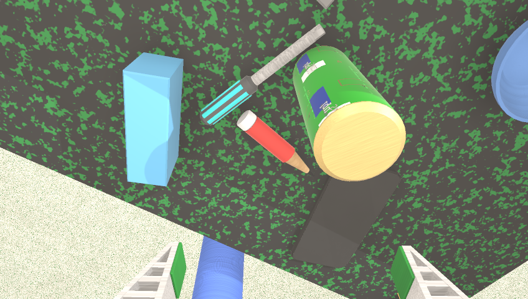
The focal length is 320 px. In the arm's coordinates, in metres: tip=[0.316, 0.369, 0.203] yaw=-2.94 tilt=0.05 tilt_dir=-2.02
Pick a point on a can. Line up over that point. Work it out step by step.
Can: at (345, 116)
Going straight down, the gripper lands at: (270, 85)
Offset right in the image ≈ 0.035 m
Offset up in the image ≈ 0.031 m (measured parallel to the ground, though from here the point appears below the landing spot)
Image right, in the arm's axes = (cos(yaw), sin(yaw)) = (cos(-2.94), sin(-2.94)) = (-0.980, -0.200)
Image up, in the arm's axes = (-sin(yaw), cos(yaw)) = (0.200, -0.980)
Move = offset right × image right + offset up × image up = 0.035 × (-0.980, -0.200) + 0.031 × (0.200, -0.980) = (-0.028, -0.037) m
Target = tip + move = (0.316, 0.369) + (-0.028, -0.037) = (0.288, 0.332) m
Distance to move = √((-0.028)² + (-0.037)²) = 0.046 m
Lined up already (within 0.02 m)? 0.046 ≥ 0.02, so no
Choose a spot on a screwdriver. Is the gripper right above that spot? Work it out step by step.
Screwdriver: at (253, 81)
Going straight down, the gripper lands at: (270, 85)
Offset right in the image ≈ -0.017 m
Offset up in the image ≈ 0.009 m
Image right, in the arm's axes = (cos(yaw), sin(yaw)) = (cos(-2.94), sin(-2.94)) = (-0.980, -0.200)
Image up, in the arm's axes = (-sin(yaw), cos(yaw)) = (0.200, -0.980)
Move = offset right × image right + offset up × image up = -0.017 × (-0.980, -0.200) + 0.009 × (0.200, -0.980) = (0.018, -0.005) m
Target = tip + move = (0.316, 0.369) + (0.018, -0.005) = (0.334, 0.364) m
Distance to move = √(0.018² + (-0.005)²) = 0.019 m
Lined up (within 0.02 m)? 0.019 < 0.02, so yes
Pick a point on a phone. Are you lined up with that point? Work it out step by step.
Phone: at (342, 218)
Going straight down, the gripper lands at: (270, 85)
Offset right in the image ≈ 0.088 m
Offset up in the image ≈ -0.161 m
Image right, in the arm's axes = (cos(yaw), sin(yaw)) = (cos(-2.94), sin(-2.94)) = (-0.980, -0.200)
Image up, in the arm's axes = (-sin(yaw), cos(yaw)) = (0.200, -0.980)
Move = offset right × image right + offset up × image up = 0.088 × (-0.980, -0.200) + (-0.161) × (0.200, -0.980) = (-0.118, 0.140) m
Target = tip + move = (0.316, 0.369) + (-0.118, 0.140) = (0.198, 0.509) m
Distance to move = √((-0.118)² + 0.140²) = 0.183 m
Lined up (within 0.02 m)? 0.183 ≥ 0.02, so no
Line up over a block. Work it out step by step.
Block: at (152, 117)
Going straight down, the gripper lands at: (270, 85)
Offset right in the image ≈ -0.096 m
Offset up in the image ≈ -0.007 m
Image right, in the arm's axes = (cos(yaw), sin(yaw)) = (cos(-2.94), sin(-2.94)) = (-0.980, -0.200)
Image up, in the arm's axes = (-sin(yaw), cos(yaw)) = (0.200, -0.980)
Move = offset right × image right + offset up × image up = -0.096 × (-0.980, -0.200) + (-0.007) × (0.200, -0.980) = (0.093, 0.026) m
Target = tip + move = (0.316, 0.369) + (0.093, 0.026) = (0.409, 0.395) m
Distance to move = √(0.093² + 0.026²) = 0.097 m
Lined up already (within 0.02 m)? 0.097 ≥ 0.02, so no
